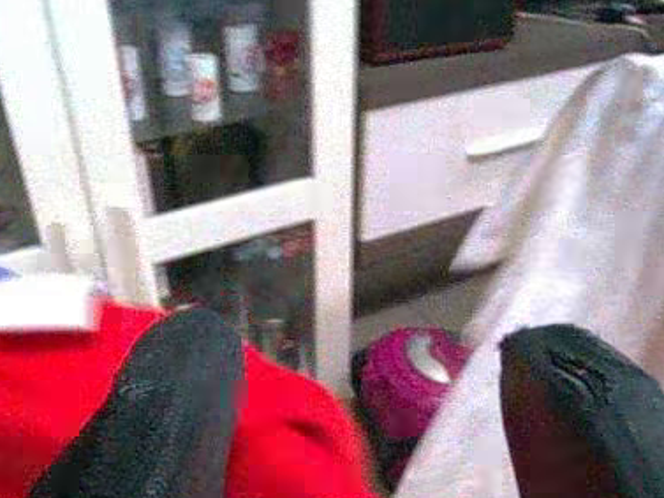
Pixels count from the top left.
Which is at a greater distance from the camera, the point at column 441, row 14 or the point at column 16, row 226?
The point at column 441, row 14
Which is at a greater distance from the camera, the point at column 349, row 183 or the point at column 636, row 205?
The point at column 349, row 183
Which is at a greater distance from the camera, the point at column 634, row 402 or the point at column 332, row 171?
The point at column 332, row 171
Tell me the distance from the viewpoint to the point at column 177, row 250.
858 millimeters
